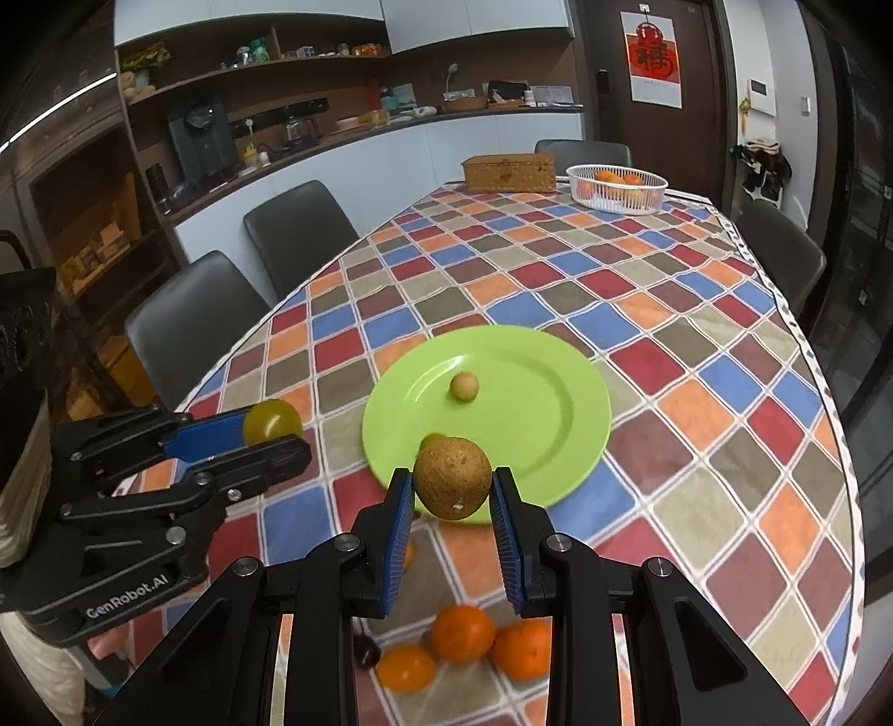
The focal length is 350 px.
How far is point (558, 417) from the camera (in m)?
0.291
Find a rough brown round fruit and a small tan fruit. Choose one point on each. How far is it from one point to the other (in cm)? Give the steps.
Rough brown round fruit: at (451, 472), depth ≈ 10.8 cm
Small tan fruit: at (463, 386), depth ≈ 31.3 cm
Difference in the image plane ≈ 2.9 cm
Depth difference = 31.3 - 10.8 = 20.5 cm
Distance = √(difference in the image plane² + depth difference²) = √(2.9² + 20.5²) = 20.7 cm
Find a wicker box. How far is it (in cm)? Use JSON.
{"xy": [494, 172], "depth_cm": 80.9}
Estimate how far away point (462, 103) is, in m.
1.512
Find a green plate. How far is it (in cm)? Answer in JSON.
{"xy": [537, 417], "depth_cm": 29.6}
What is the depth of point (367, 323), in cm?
46.2
